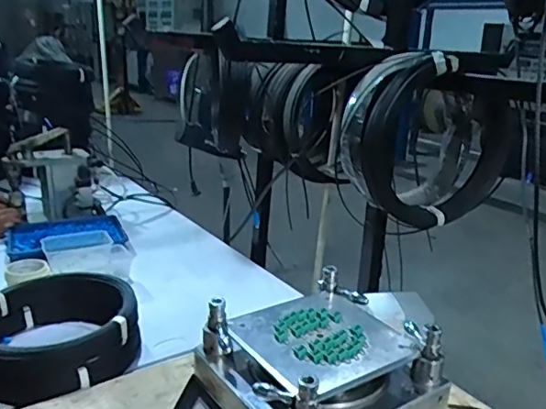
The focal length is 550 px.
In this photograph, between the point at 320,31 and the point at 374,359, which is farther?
the point at 320,31

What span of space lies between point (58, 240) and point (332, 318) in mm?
1184

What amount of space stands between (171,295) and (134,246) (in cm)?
39.5

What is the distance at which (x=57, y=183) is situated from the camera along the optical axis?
6.481 feet

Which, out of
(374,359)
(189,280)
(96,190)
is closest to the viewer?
(374,359)

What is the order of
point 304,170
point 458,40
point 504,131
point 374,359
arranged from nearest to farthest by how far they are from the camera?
point 374,359 < point 504,131 < point 304,170 < point 458,40

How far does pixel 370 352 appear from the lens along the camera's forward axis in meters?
0.610

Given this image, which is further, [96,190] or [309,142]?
[96,190]

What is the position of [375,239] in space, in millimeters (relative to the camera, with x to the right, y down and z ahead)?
(221, 76, 1189)

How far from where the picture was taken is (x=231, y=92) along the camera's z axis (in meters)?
1.285

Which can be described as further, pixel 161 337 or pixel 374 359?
pixel 161 337

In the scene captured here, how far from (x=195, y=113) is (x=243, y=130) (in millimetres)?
492

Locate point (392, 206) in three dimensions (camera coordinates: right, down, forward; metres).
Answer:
(0.229, 0.004, 1.063)

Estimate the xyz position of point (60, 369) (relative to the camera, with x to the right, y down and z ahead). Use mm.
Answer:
(-372, 287, 966)

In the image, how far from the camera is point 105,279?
1.160m

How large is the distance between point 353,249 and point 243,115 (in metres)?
0.446

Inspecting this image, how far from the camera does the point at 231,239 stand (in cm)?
296.8

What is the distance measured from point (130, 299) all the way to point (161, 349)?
0.137 meters

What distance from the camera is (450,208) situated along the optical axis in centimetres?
109.0

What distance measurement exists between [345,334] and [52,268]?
103.5cm

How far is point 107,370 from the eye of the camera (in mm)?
1005

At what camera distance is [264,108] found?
1.243 meters

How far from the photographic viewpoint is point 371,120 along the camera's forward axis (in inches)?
38.30
